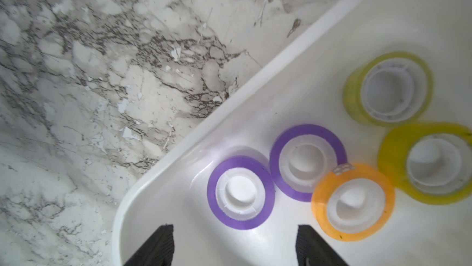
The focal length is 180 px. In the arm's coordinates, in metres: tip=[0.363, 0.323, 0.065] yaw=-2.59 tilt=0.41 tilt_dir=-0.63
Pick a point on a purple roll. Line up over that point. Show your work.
Purple roll: at (240, 161)
Going straight down, the gripper lands at: (241, 195)
Offset right in the picture ~ -0.001 m
Offset up in the picture ~ 0.027 m
Picture right, in the arm's axes = (cos(yaw), sin(yaw)) = (cos(-2.59), sin(-2.59)) = (-0.852, -0.524)
Picture up, in the arm's axes = (-sin(yaw), cos(yaw)) = (0.524, -0.852)
Move = offset right * picture right + offset up * picture up = -0.001 * (-0.852, -0.524) + 0.027 * (0.524, -0.852) = (0.015, -0.022) m
New position = tip + move = (0.363, 0.323) + (0.015, -0.022) = (0.378, 0.301) m
Length of the move = sqrt(0.015**2 + (-0.022)**2) = 0.027 m
Lined up already (within 0.02 m)? 0.027 >= 0.02, so no
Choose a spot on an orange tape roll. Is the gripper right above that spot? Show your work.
Orange tape roll: at (354, 194)
Going straight down, the gripper lands at: (241, 195)
Offset right in the picture ~ 0.081 m
Offset up in the picture ~ 0.009 m
Picture right, in the arm's axes = (cos(yaw), sin(yaw)) = (cos(-2.59), sin(-2.59)) = (-0.852, -0.524)
Picture up, in the arm's axes = (-sin(yaw), cos(yaw)) = (0.524, -0.852)
Move = offset right * picture right + offset up * picture up = 0.081 * (-0.852, -0.524) + 0.009 * (0.524, -0.852) = (-0.064, -0.050) m
New position = tip + move = (0.363, 0.323) + (-0.064, -0.050) = (0.299, 0.273) m
Length of the move = sqrt((-0.064)**2 + (-0.050)**2) = 0.081 m
Lined up (within 0.02 m)? 0.081 >= 0.02, so no
